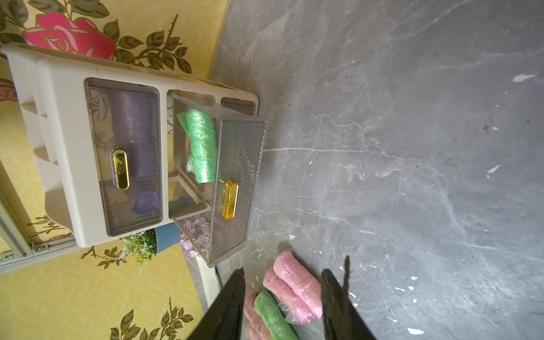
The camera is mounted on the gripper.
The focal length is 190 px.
The spot at 481,134 and the spot at 360,111: how much farther off is the second one? Use m.
Answer: 0.07
Judge whether the spot at 488,181 lies more than 0.3 m away from the camera. (yes/no)
Answer: no
How far is the spot at 273,68 from me, looking through this camera? Use m.
Answer: 0.32
